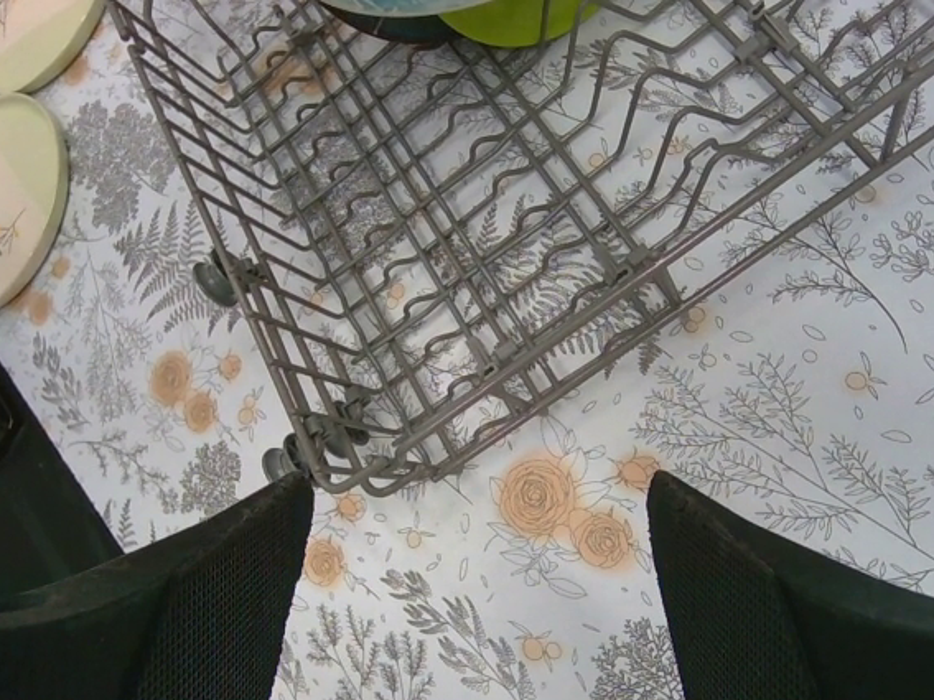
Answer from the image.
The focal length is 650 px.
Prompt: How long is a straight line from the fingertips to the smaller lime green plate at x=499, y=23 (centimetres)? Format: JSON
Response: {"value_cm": 30.9}

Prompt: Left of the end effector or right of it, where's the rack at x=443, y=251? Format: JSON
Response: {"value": "left"}

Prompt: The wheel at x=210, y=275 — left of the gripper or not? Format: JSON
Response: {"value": true}

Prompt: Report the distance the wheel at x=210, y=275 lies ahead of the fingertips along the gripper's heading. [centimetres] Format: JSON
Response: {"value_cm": 18.8}

